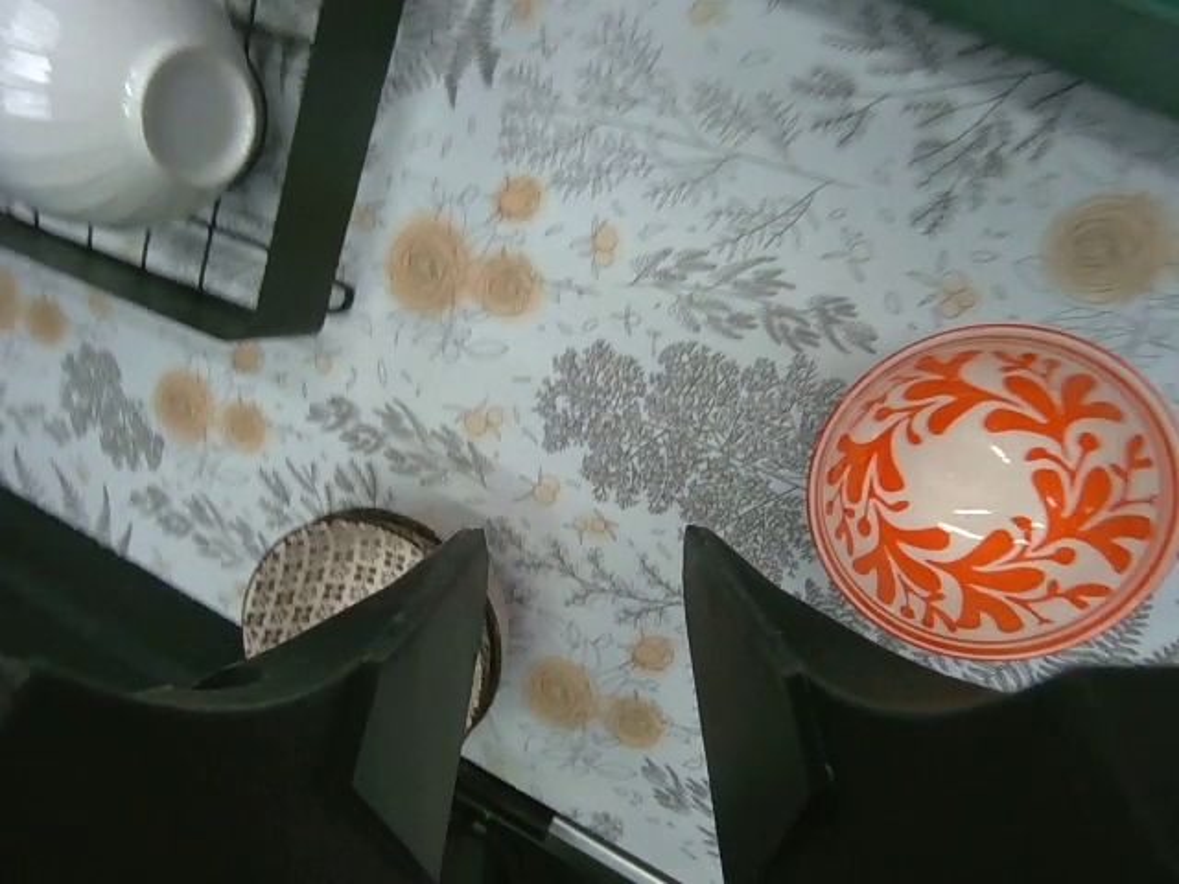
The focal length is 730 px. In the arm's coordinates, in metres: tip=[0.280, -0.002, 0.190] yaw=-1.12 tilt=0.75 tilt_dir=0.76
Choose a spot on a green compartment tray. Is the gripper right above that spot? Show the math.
Green compartment tray: pixel (1119, 45)
Spot straight below the gripper: (701, 428)
Error right in the image ≈ 0.129 m
Error up in the image ≈ 0.128 m
Image right, in the arm's axes = (cos(yaw), sin(yaw)) = (cos(-1.12), sin(-1.12)) = (0.436, -0.900)
Image up, in the arm's axes = (-sin(yaw), cos(yaw)) = (0.900, 0.436)
Move = error right · image right + error up · image up = 0.129 · (0.436, -0.900) + 0.128 · (0.900, 0.436) = (0.171, -0.060) m
Goal = tip + move = (0.280, -0.002) + (0.171, -0.060) = (0.451, -0.062) m
Length of the move = √(0.171² + (-0.060)²) = 0.181 m
Lined up (within 0.02 m)? 0.181 ≥ 0.02, so no
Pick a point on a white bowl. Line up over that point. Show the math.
White bowl: pixel (129, 96)
Spot straight below the gripper: (701, 428)
Error right in the image ≈ -0.193 m
Error up in the image ≈ 0.126 m
Image right, in the arm's axes = (cos(yaw), sin(yaw)) = (cos(-1.12), sin(-1.12)) = (0.436, -0.900)
Image up, in the arm's axes = (-sin(yaw), cos(yaw)) = (0.900, 0.436)
Move = error right · image right + error up · image up = -0.193 · (0.436, -0.900) + 0.126 · (0.900, 0.436) = (0.029, 0.229) m
Goal = tip + move = (0.280, -0.002) + (0.029, 0.229) = (0.309, 0.227) m
Length of the move = √(0.029² + 0.229²) = 0.231 m
Lined up already (within 0.02 m)? 0.231 ≥ 0.02, so no
